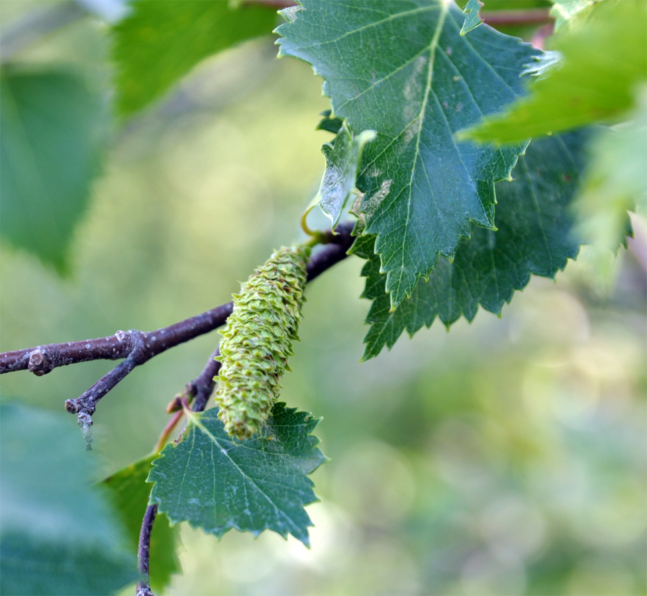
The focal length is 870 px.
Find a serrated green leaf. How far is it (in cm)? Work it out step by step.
Pixel: (489, 249)
Edge pixels: (364, 354), (583, 163)
Apparent size = sqrt((583 - 364)**2 + (354 - 163)**2) = 291 px
Physical size ~ 4.2 cm
Depth = focal length * physical size / apparent size = 870 * 4.2 / 291 = 12.6 cm
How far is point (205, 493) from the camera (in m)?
0.110
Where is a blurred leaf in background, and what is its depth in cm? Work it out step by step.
Pixel: (132, 516)
Edge pixels: (123, 468), (169, 582)
Apparent size = sqrt((169 - 123)**2 + (582 - 468)**2) = 123 px
Physical size ~ 1.9 cm
Depth = focal length * physical size / apparent size = 870 * 1.9 / 123 = 13.4 cm
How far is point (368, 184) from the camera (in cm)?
11.1
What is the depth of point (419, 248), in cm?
11.1
